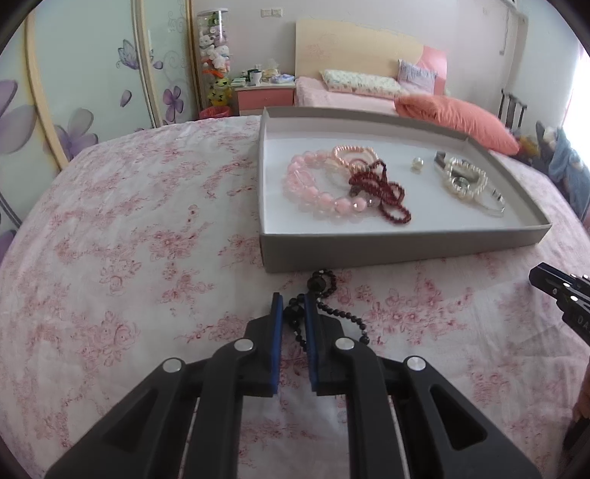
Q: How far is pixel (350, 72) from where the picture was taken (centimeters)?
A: 162.1 centimeters.
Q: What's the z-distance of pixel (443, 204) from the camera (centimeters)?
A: Somewhere near 19.4 centimeters.
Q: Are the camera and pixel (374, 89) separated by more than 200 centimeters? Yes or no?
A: no
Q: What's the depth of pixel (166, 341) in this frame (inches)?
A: Roughly 4.3 inches.
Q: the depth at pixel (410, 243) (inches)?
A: It's roughly 5.1 inches from the lens.
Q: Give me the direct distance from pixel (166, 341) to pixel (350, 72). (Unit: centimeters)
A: The distance is about 222.1 centimeters.
